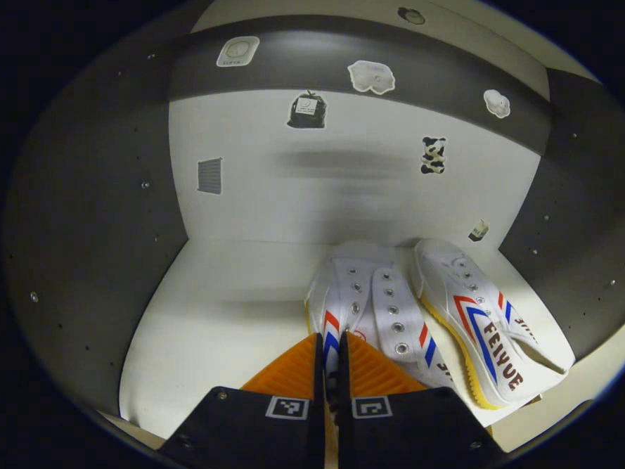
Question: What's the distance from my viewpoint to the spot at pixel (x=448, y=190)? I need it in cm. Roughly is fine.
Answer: about 23 cm

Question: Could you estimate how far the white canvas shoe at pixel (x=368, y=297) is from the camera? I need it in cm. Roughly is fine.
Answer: about 18 cm

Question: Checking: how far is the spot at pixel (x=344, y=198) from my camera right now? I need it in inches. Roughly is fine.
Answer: about 9 in

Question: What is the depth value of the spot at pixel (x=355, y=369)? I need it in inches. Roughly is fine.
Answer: about 4 in

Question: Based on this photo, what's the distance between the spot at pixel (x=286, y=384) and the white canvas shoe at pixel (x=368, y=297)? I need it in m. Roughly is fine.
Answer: about 0.11 m

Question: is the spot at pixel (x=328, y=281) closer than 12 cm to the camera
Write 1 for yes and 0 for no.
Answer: 0

